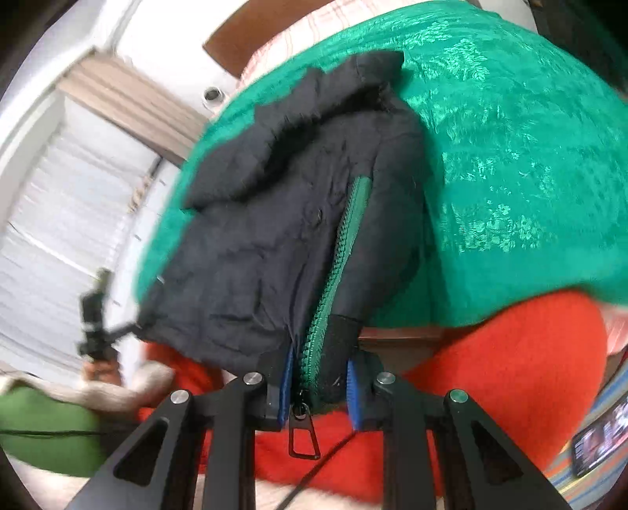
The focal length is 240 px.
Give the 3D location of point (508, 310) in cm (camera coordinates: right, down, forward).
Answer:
(13.9, 3.0, 13.2)

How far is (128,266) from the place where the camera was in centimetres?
175.1

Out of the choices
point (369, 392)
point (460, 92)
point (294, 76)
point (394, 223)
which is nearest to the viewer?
point (369, 392)

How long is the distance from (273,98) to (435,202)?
0.70m

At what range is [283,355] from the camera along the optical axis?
9.4 cm

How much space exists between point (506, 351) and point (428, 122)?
0.26 metres

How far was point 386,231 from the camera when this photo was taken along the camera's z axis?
0.435ft

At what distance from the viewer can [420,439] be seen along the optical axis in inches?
1.89

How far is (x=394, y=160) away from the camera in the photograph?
0.16 meters

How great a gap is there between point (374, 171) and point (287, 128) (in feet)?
0.45

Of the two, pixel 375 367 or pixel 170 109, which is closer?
pixel 375 367

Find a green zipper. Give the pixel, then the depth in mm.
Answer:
[342, 251], 128 mm

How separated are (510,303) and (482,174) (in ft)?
0.41

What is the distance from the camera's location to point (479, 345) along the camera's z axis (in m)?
0.14

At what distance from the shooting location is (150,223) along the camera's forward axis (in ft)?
6.17

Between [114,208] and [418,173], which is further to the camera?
[114,208]

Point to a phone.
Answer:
(597, 443)

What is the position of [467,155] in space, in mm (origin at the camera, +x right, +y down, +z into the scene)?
(155, -116, 192)

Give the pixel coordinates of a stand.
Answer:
(94, 314)

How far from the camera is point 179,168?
2.06m
